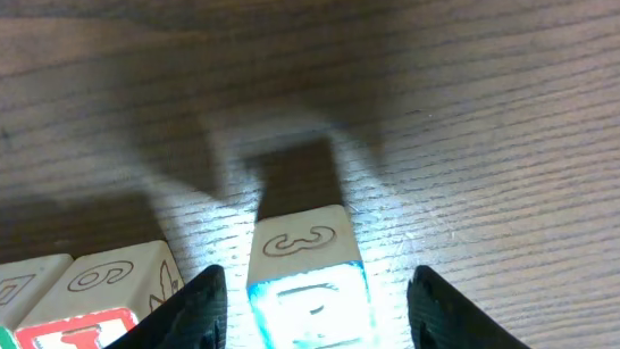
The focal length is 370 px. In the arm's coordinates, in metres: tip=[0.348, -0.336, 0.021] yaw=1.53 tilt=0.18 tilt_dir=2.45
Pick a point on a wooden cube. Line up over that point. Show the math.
Wooden cube: at (306, 280)
Going straight down, the gripper lands at: (310, 286)
Error right in the image ≈ -0.001 m
Error up in the image ≈ 0.004 m
Image right, in the arm's axes = (cos(yaw), sin(yaw)) = (cos(1.53), sin(1.53)) = (0.041, 0.999)
Image up, in the arm's axes = (-sin(yaw), cos(yaw)) = (-0.999, 0.041)
Move = error right * image right + error up * image up = -0.001 * (0.041, 0.999) + 0.004 * (-0.999, 0.041) = (-0.004, -0.001) m
Target = tip + move = (0.348, -0.336) + (-0.004, -0.001) = (0.344, -0.337) m
Length of the move = sqrt((-0.004)^2 + (-0.001)^2) = 0.004 m
Already lined up (within 0.02 m)? 0.004 < 0.02, so yes
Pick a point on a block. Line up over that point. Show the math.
Block: at (116, 284)
Going straight down, the gripper lands at: (310, 286)
Error right in the image ≈ -0.052 m
Error up in the image ≈ -0.003 m
Image right, in the arm's axes = (cos(yaw), sin(yaw)) = (cos(1.53), sin(1.53)) = (0.041, 0.999)
Image up, in the arm's axes = (-sin(yaw), cos(yaw)) = (-0.999, 0.041)
Move = error right * image right + error up * image up = -0.052 * (0.041, 0.999) + (-0.003) * (-0.999, 0.041) = (0.001, -0.052) m
Target = tip + move = (0.348, -0.336) + (0.001, -0.052) = (0.349, -0.388) m
Length of the move = sqrt(0.001^2 + (-0.052)^2) = 0.052 m
Already lined up (within 0.02 m)? 0.052 >= 0.02, so no
